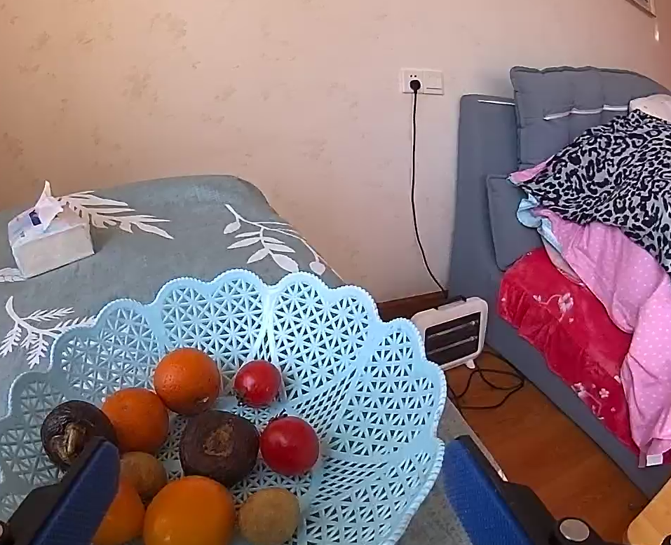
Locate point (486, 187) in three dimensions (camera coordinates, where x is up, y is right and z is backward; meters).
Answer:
(0.311, 0.542, -1.464)

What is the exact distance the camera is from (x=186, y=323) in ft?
0.863

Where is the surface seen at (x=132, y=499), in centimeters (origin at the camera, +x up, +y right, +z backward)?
(-9.3, -8.2, -14.6)

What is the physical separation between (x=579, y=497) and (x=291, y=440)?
114.1 cm

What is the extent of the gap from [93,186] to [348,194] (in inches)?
32.35

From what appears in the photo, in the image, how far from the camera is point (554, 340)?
3.917 feet

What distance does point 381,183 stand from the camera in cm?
149.3

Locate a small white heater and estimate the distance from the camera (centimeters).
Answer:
(449,328), 134.6 centimeters

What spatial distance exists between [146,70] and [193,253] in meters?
0.926

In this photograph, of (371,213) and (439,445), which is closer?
(439,445)

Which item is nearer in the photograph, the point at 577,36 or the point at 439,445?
the point at 439,445

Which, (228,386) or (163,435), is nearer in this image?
(163,435)

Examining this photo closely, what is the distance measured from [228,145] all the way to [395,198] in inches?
24.42

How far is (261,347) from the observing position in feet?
0.861

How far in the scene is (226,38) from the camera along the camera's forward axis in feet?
3.661

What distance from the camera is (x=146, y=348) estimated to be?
249 millimetres

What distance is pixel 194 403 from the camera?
218 mm

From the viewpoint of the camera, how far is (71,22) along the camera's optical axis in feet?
2.991
